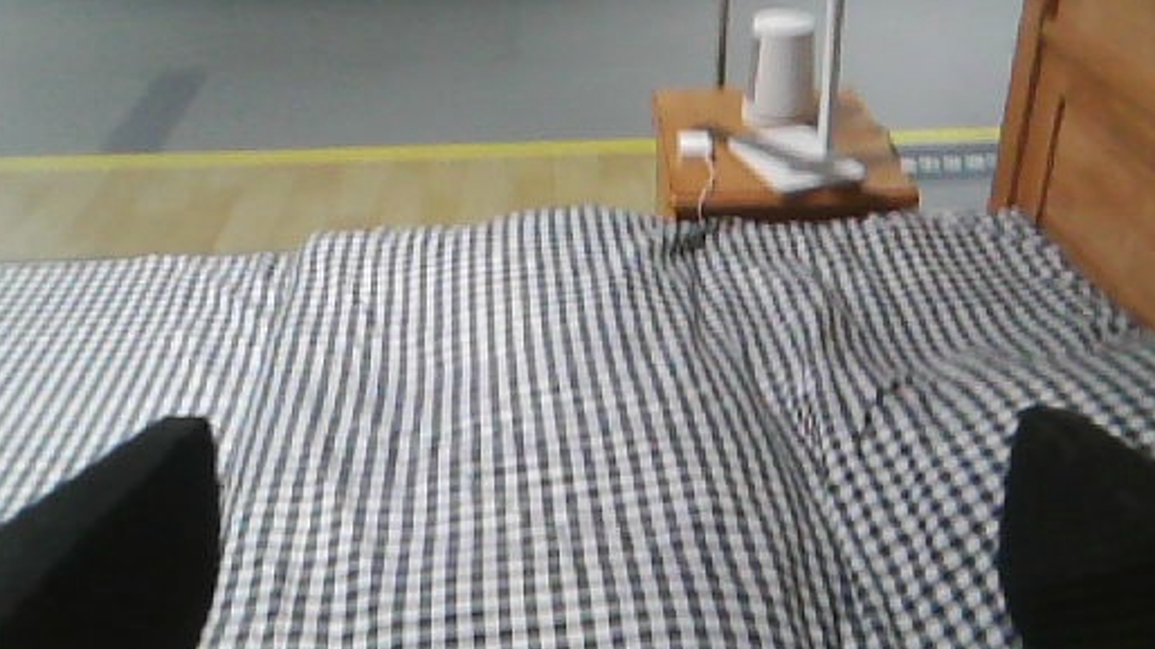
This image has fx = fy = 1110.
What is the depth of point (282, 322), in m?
1.320
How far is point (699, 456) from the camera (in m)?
1.034
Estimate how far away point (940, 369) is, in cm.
116.2
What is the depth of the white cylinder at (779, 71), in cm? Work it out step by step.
Real span ≈ 19.8 cm
Endpoints: (779, 10), (779, 124)
Span in the image = 124 − 10 = 114 px
Depth = focal length × real span / span in the image = 1110 × 19.8 / 114 = 192.8 cm
